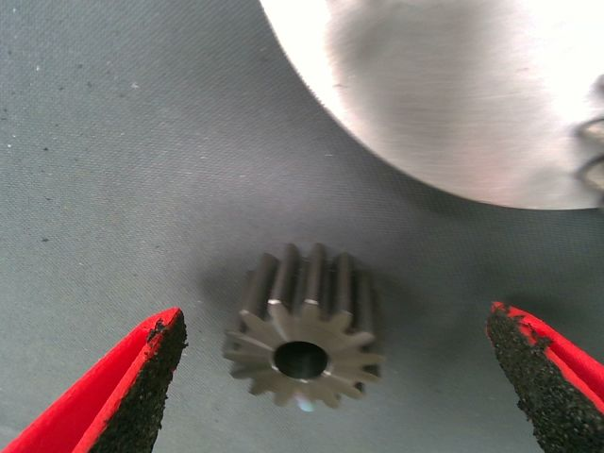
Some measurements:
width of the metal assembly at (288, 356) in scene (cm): 3.3
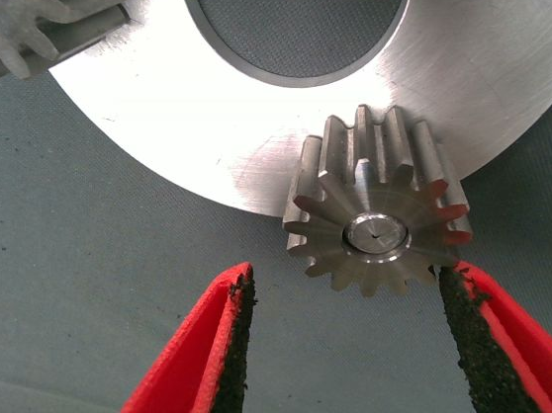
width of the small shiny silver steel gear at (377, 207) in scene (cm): 3.9
